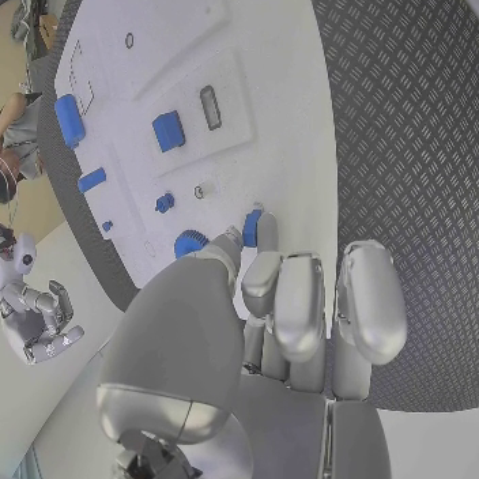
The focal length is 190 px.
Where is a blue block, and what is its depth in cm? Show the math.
Position in the image: (168, 128)
Opposite edges: (163, 114), (174, 146)
Apparent size = √((174 − 163)² + (146 − 114)²) = 34 px
Real size ≈ 2.2 cm
Depth = focal length × real size ÷ apparent size = 190 × 2.2 ÷ 34 = 12.3 cm
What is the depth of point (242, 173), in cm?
13.3
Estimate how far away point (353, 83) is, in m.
0.072
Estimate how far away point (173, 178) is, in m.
0.169
